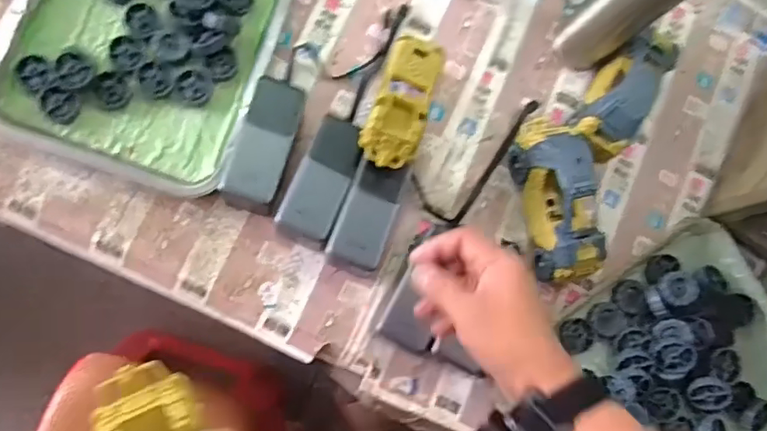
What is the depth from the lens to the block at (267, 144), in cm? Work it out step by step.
Opposite edges: (285, 80), (241, 207)
Actual span across the line of sight ≈ 13.8 cm
Span in pixels = √((285 − 241)² + (207 − 80)²) = 134 px
Focal length ≈ 570 px
Depth = focal length × actual span ÷ span in pixels = 570 × 13.8 ÷ 134 = 58.7 cm
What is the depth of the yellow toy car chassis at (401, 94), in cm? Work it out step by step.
Opposite edges: (424, 38), (378, 168)
Actual span across the line of sight ≈ 14.1 cm
Span in pixels = √((424 − 378)² + (168 − 38)²) = 138 px
Depth = focal length × actual span ÷ span in pixels = 570 × 14.1 ÷ 138 = 58.2 cm
